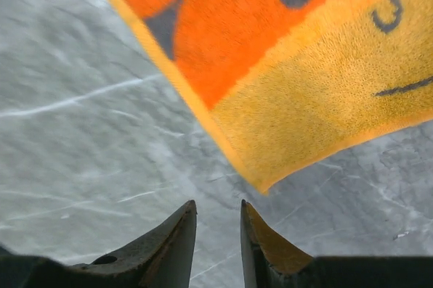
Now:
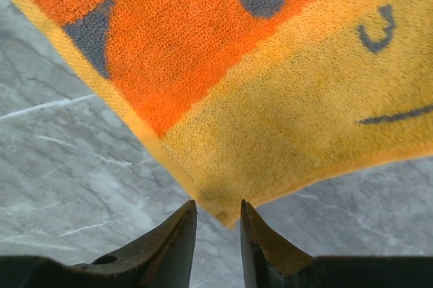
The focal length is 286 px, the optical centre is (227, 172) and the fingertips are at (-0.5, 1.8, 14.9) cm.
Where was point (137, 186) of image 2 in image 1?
[187, 155]
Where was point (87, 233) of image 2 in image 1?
[141, 199]
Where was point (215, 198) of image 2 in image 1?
[252, 165]
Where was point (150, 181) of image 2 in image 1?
[198, 151]
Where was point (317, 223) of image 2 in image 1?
[341, 194]
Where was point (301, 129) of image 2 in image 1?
[326, 101]
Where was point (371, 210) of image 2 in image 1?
[391, 181]
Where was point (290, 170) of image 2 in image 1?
[317, 140]
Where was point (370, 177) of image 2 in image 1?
[389, 148]
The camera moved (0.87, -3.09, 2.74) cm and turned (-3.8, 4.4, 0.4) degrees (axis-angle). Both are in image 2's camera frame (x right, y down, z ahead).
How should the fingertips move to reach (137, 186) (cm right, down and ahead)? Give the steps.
Match in image 1: (187, 155)
Lens distortion: small
Corrected for the turn = (187, 155) rotated by (3.8, -4.4, -0.4) degrees = (164, 136)
Parallax in y = 136 - 186 = -50 px
Pixels from centre = 136 - 172 = -36 px
Depth = (focal length * move down - pixels from centre * move ahead) / parallax = (286 * (-3.09) - (-36) * 2.74) / (-50) = (-883.74 - (-98.64)) / (-50) = -785.1 / (-50) = 15.7 cm
Right of the camera = (x - centre x) * depth / focal length = (137 - 227) * 15.7 / 286 = -4.9 cm
Down from the camera = (y - centre y) * depth / focal length = (186 - 172) * 15.7 / 286 = 0.8 cm
Offset = (right, down, depth) - fingertips = (-4.9, 0.8, 15.7) - (-0.5, 1.8, 14.9) = (-4.4, -1.0, 0.8) cm
If I closed now, would that point be between the fingertips? maybe
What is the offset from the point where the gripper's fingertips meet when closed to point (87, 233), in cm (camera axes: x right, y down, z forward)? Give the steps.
Match in image 1: (141, 199)
Lens distortion: small
Corrected for the turn = (141, 199) rotated by (3.8, -4.4, -0.4) degrees = (117, 181)
Parallax in y = 181 - 233 = -52 px
Pixels from centre = 181 - 172 = 9 px
Depth = (focal length * move down - pixels from centre * move ahead) / parallax = (286 * (-3.09) - 9 * 2.74) / (-52) = (-883.74 - 24.66) / (-52) = -908.4 / (-52) = 17.5 cm
Right of the camera = (x - centre x) * depth / focal length = (87 - 227) * 17.5 / 286 = -8.6 cm
Down from the camera = (y - centre y) * depth / focal length = (233 - 172) * 17.5 / 286 = 3.7 cm
Offset = (right, down, depth) - fingertips = (-8.6, 3.7, 17.5) - (-0.5, 1.8, 14.9) = (-8.1, 1.9, 2.6) cm
If I closed now, would that point be between the fingertips? no
